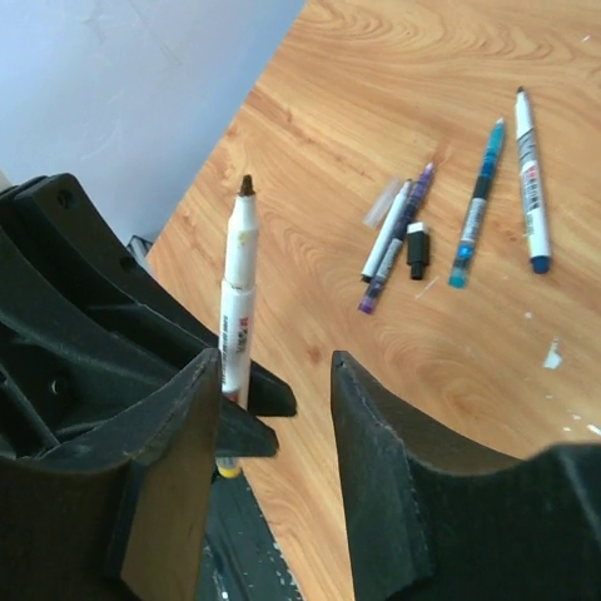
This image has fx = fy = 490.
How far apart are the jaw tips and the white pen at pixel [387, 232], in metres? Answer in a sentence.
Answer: From the end effector fingertips to the white pen at pixel [387, 232] it is 0.240 m.
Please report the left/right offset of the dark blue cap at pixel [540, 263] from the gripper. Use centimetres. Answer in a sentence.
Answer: Measured left/right from the fingertips, the dark blue cap at pixel [540, 263] sits 15.4 cm to the right.
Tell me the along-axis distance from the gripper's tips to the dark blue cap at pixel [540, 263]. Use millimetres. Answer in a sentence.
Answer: In the gripper's forward direction, the gap from the tips to the dark blue cap at pixel [540, 263] measures 111 mm.
